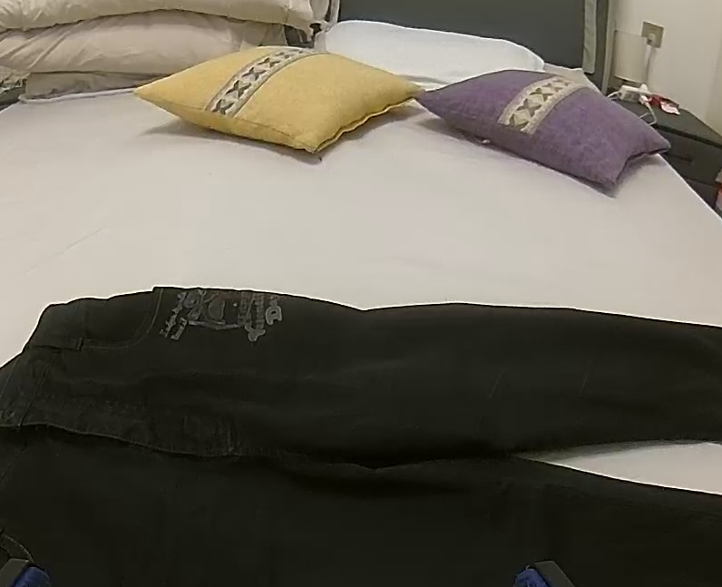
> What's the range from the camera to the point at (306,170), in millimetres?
945
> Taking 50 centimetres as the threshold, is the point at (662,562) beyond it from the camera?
Nope
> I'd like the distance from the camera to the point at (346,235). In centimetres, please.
75
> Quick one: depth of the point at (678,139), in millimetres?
1973
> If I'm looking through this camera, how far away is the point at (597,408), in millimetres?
493
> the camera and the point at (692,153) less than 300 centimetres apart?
Yep
